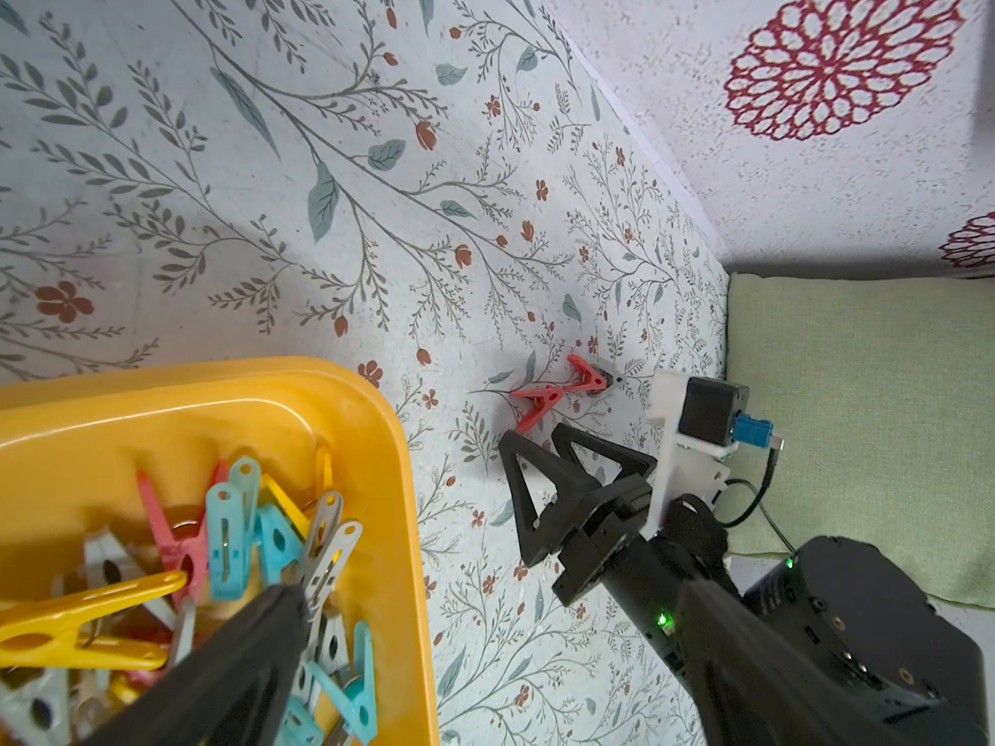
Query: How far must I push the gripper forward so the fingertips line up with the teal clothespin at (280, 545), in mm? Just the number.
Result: 81
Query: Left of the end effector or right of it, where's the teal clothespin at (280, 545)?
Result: left
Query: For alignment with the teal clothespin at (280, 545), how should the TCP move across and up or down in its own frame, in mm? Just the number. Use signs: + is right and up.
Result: [-105, -72]
